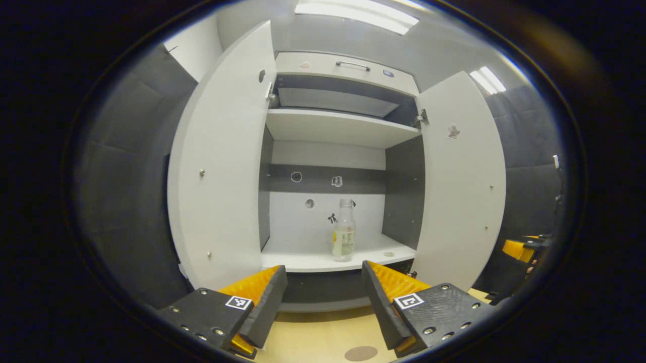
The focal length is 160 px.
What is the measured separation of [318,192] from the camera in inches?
25.97

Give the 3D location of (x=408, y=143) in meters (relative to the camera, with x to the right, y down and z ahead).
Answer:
(0.328, -0.173, 0.532)

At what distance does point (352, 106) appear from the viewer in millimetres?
609

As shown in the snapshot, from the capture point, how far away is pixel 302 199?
25.59 inches

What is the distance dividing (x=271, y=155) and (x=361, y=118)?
379mm

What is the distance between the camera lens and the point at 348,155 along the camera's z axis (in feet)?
2.23

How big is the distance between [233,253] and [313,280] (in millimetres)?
523

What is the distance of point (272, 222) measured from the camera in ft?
2.08

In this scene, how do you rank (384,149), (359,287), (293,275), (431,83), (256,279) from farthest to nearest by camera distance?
(384,149) → (293,275) → (359,287) → (431,83) → (256,279)

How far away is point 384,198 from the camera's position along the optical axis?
0.70 metres

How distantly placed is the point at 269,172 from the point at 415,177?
54.0 cm

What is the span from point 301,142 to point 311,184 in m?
0.20

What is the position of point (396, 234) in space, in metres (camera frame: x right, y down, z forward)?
(0.300, 0.233, 0.573)

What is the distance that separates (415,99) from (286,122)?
1.546 ft

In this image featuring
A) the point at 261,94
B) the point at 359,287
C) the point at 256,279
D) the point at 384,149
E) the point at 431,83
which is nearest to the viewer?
the point at 256,279

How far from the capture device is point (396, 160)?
61.7 centimetres

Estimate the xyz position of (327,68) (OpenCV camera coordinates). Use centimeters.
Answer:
(1.7, -41.6, 38.5)

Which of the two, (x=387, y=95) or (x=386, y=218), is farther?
(x=386, y=218)

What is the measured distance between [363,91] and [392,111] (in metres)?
0.21

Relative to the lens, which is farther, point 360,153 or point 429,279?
point 360,153

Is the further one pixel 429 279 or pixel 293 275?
pixel 293 275

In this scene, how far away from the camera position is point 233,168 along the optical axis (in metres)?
0.21

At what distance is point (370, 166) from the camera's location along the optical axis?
0.69m
